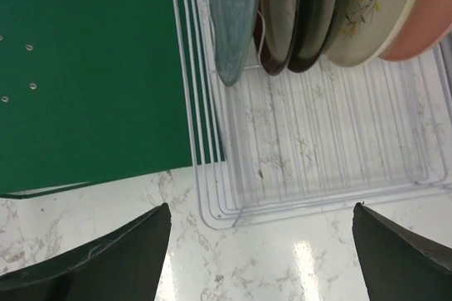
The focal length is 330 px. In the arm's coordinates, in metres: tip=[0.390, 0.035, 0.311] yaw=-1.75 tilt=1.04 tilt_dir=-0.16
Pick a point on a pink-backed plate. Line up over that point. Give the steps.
Pink-backed plate: at (435, 6)
Spot straight below the gripper: (269, 220)
Gap right in the picture ≈ 0.172 m
Gap up in the picture ≈ 0.210 m
Picture right, in the arm's axes = (cos(yaw), sin(yaw)) = (cos(-1.75), sin(-1.75)) = (-0.178, -0.984)
Picture up, in the arm's axes = (-sin(yaw), cos(yaw)) = (0.984, -0.178)
Move = gap right × picture right + gap up × picture up = 0.172 × (-0.178, -0.984) + 0.210 × (0.984, -0.178) = (0.176, -0.207) m
Goal = tip + move = (0.390, 0.035) + (0.176, -0.207) = (0.566, -0.172) m
Length of the move = √(0.176² + (-0.207)²) = 0.272 m
Lined up to begin with (within 0.02 m)? 0.272 ≥ 0.02, so no
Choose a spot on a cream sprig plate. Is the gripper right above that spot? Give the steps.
Cream sprig plate: at (365, 10)
Spot straight below the gripper: (269, 220)
Gap right in the picture ≈ 0.112 m
Gap up in the picture ≈ 0.232 m
Picture right, in the arm's axes = (cos(yaw), sin(yaw)) = (cos(-1.75), sin(-1.75)) = (-0.178, -0.984)
Picture up, in the arm's axes = (-sin(yaw), cos(yaw)) = (0.984, -0.178)
Move = gap right × picture right + gap up × picture up = 0.112 × (-0.178, -0.984) + 0.232 × (0.984, -0.178) = (0.208, -0.152) m
Goal = tip + move = (0.390, 0.035) + (0.208, -0.152) = (0.598, -0.117) m
Length of the move = √(0.208² + (-0.152)²) = 0.258 m
Lined up (within 0.02 m)? 0.258 ≥ 0.02, so no
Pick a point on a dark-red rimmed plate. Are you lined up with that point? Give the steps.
Dark-red rimmed plate: at (280, 26)
Spot straight below the gripper: (269, 220)
Gap right in the picture ≈ 0.016 m
Gap up in the picture ≈ 0.218 m
Picture right, in the arm's axes = (cos(yaw), sin(yaw)) = (cos(-1.75), sin(-1.75)) = (-0.178, -0.984)
Picture up, in the arm's axes = (-sin(yaw), cos(yaw)) = (0.984, -0.178)
Move = gap right × picture right + gap up × picture up = 0.016 × (-0.178, -0.984) + 0.218 × (0.984, -0.178) = (0.212, -0.055) m
Goal = tip + move = (0.390, 0.035) + (0.212, -0.055) = (0.602, -0.020) m
Length of the move = √(0.212² + (-0.055)²) = 0.219 m
Lined up (within 0.02 m)? 0.219 ≥ 0.02, so no
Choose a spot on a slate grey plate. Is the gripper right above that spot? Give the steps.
Slate grey plate: at (232, 18)
Spot straight below the gripper: (269, 220)
Gap right in the picture ≈ -0.035 m
Gap up in the picture ≈ 0.212 m
Picture right, in the arm's axes = (cos(yaw), sin(yaw)) = (cos(-1.75), sin(-1.75)) = (-0.178, -0.984)
Picture up, in the arm's axes = (-sin(yaw), cos(yaw)) = (0.984, -0.178)
Move = gap right × picture right + gap up × picture up = -0.035 × (-0.178, -0.984) + 0.212 × (0.984, -0.178) = (0.215, -0.003) m
Goal = tip + move = (0.390, 0.035) + (0.215, -0.003) = (0.605, 0.032) m
Length of the move = √(0.215² + (-0.003)²) = 0.215 m
Lined up (within 0.02 m)? 0.215 ≥ 0.02, so no
